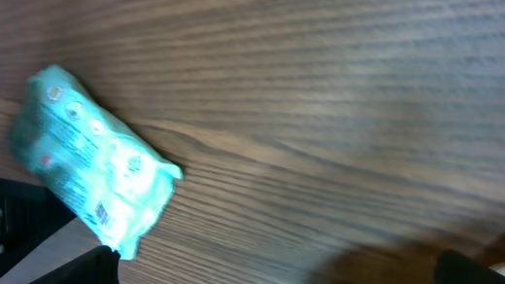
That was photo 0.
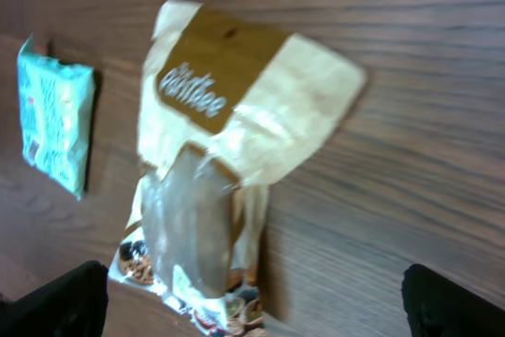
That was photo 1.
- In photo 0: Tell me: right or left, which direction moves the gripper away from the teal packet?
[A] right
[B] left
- A
